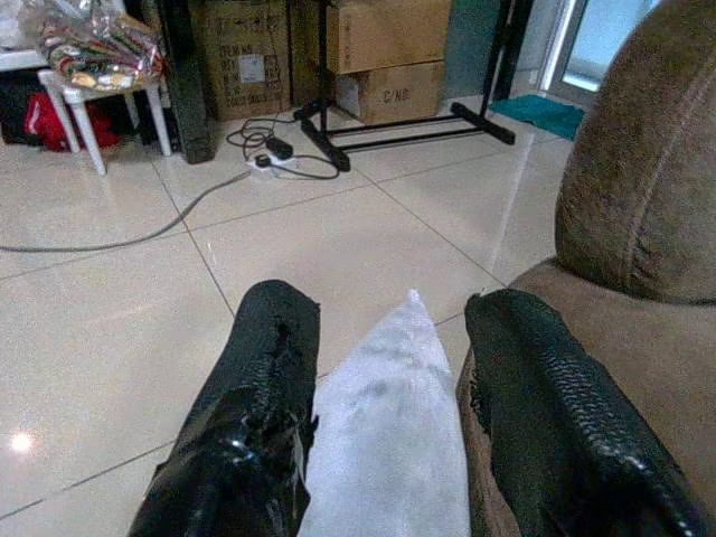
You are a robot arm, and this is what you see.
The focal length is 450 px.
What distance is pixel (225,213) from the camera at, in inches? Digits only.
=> 46.9
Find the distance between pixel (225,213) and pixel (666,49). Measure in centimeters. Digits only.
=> 102.6
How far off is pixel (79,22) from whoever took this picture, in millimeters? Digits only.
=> 1094
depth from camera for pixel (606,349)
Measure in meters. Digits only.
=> 0.347
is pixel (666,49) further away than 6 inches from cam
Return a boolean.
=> True
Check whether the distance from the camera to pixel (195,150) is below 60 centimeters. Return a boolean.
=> False
